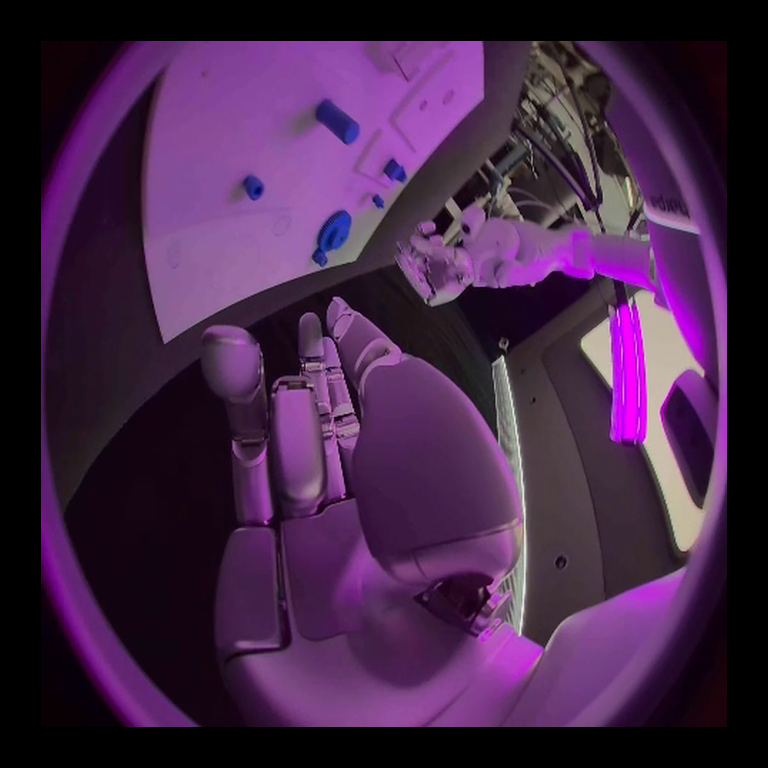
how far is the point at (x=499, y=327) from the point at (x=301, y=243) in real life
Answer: 311 centimeters
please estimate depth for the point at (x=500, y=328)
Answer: 257 centimeters
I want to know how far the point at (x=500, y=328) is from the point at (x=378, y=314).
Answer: 241 centimeters
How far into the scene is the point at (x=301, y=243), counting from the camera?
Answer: 22 centimeters
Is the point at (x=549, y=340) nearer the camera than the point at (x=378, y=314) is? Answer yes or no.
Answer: no
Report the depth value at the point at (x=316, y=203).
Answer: 18 centimeters
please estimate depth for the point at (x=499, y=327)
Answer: 257 centimeters
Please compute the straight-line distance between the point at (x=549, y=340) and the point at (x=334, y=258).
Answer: 294 centimeters
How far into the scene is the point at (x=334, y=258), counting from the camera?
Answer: 33 centimeters
